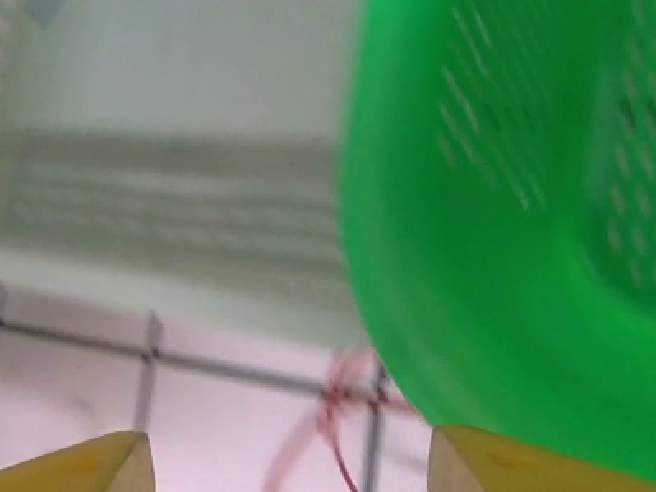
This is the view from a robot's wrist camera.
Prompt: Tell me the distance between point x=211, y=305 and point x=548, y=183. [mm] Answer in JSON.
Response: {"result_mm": 106}

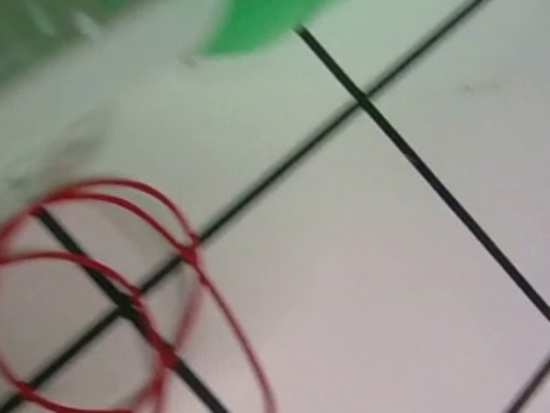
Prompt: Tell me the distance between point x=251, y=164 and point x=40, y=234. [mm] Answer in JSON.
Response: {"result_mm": 63}

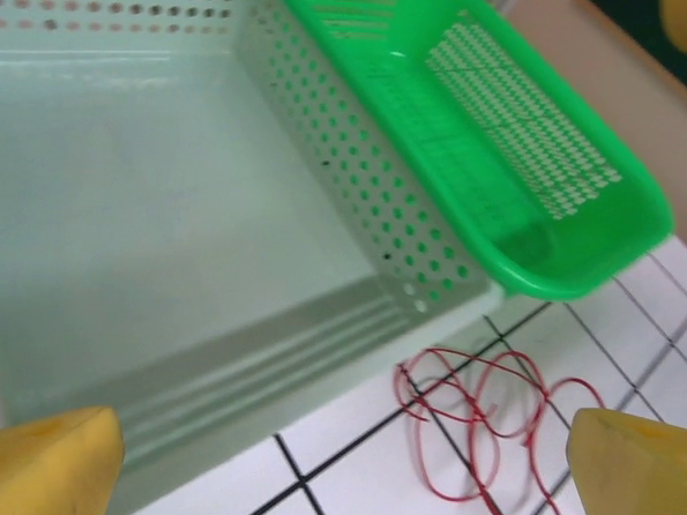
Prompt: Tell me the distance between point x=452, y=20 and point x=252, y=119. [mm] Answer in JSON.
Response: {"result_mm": 272}

